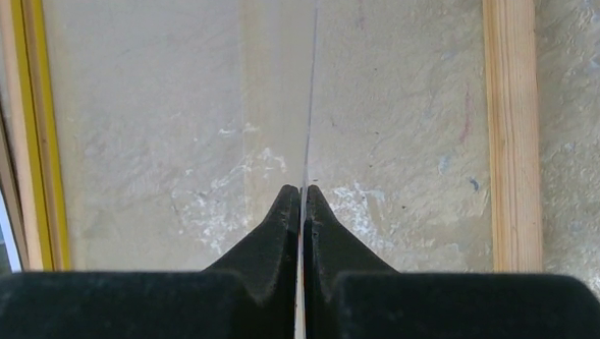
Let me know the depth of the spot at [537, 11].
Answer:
19.3 cm.
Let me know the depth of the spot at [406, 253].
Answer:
23.2 cm.
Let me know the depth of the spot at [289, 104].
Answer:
24.6 cm.
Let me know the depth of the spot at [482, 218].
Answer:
21.4 cm.
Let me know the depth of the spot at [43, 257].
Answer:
33.2 cm.
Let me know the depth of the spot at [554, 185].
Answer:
19.9 cm.
